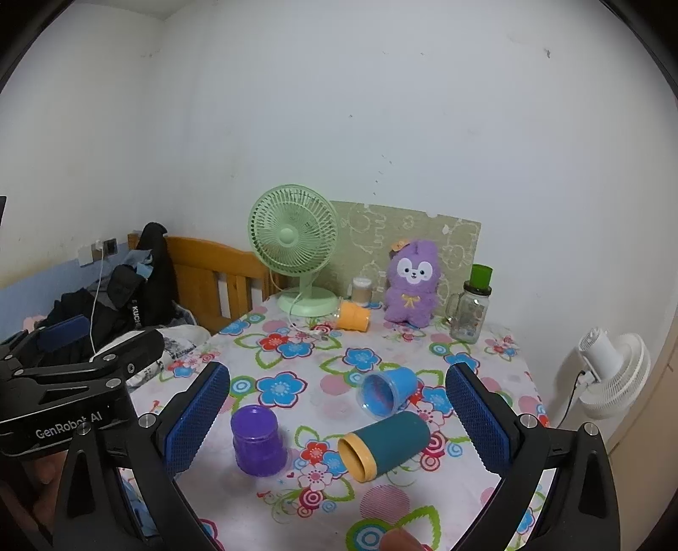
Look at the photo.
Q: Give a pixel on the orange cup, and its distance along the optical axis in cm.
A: 354,315, 58.4 cm
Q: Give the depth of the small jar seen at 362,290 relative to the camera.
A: 72.0 cm
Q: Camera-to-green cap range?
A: 52.6 cm
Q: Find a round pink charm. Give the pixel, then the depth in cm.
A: I don't see a round pink charm.
